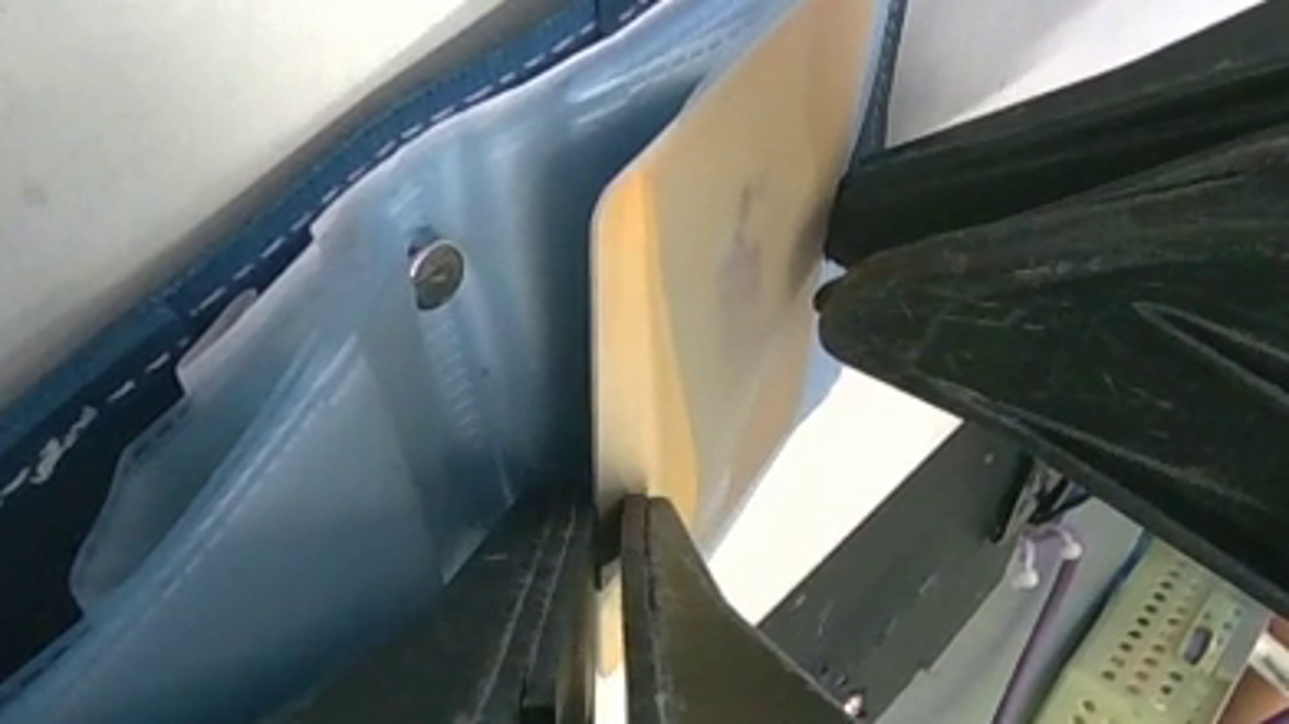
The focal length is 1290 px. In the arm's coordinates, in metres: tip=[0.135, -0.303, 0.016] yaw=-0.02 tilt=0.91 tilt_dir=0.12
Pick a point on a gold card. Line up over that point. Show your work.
Gold card: at (708, 232)
Where the gripper would land: (554, 470)
Offset right in the picture ~ 0.018 m
Offset up in the picture ~ 0.028 m
Picture right, in the arm's axes = (cos(yaw), sin(yaw)) = (cos(-0.02), sin(-0.02)) = (1.000, -0.020)
Picture up, in the arm's axes = (-sin(yaw), cos(yaw)) = (0.020, 1.000)
Move = offset right * picture right + offset up * picture up = 0.018 * (1.000, -0.020) + 0.028 * (0.020, 1.000) = (0.019, 0.028) m
Target = tip + move = (0.135, -0.303) + (0.019, 0.028) = (0.154, -0.275) m
Distance to move = sqrt(0.019**2 + 0.028**2) = 0.034 m
Lined up already (within 0.02 m)? 0.034 >= 0.02, so no
